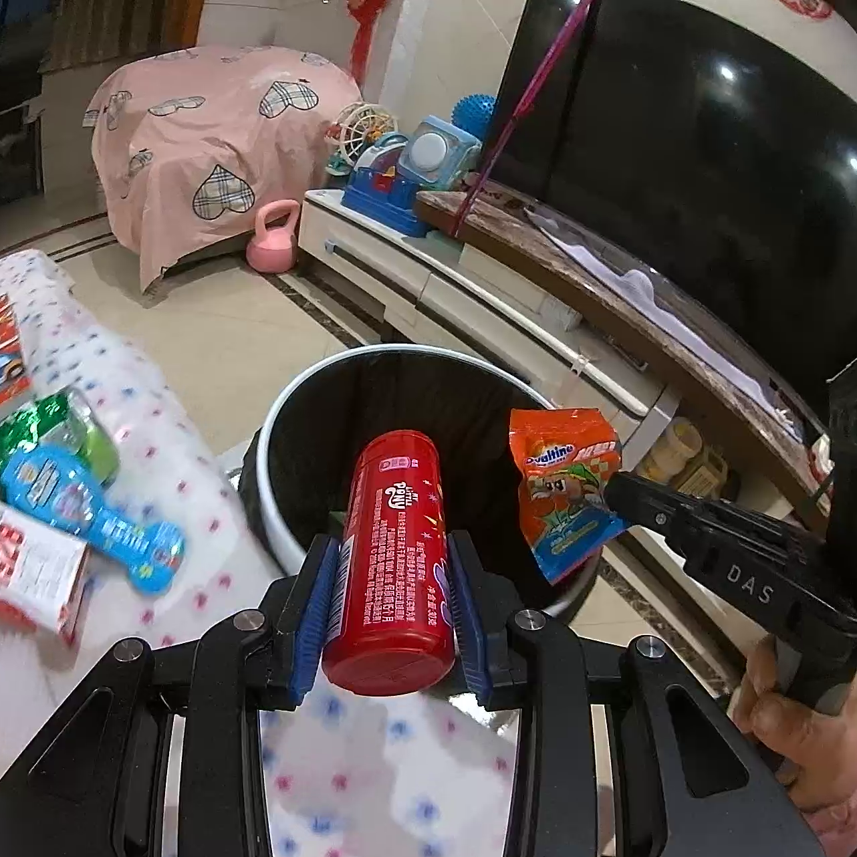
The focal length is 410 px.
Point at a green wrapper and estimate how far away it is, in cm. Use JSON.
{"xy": [49, 428], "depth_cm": 17.8}
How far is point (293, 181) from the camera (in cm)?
114.5
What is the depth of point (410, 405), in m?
0.309
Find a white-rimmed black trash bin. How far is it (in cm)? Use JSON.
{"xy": [300, 414], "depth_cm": 24.5}
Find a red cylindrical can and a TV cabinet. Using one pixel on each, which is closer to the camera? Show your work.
Red cylindrical can: at (390, 568), depth ≈ 9.1 cm
TV cabinet: at (474, 287), depth ≈ 85.6 cm
Depths: 9.1 < 85.6
Answer: red cylindrical can
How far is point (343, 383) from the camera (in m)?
0.272
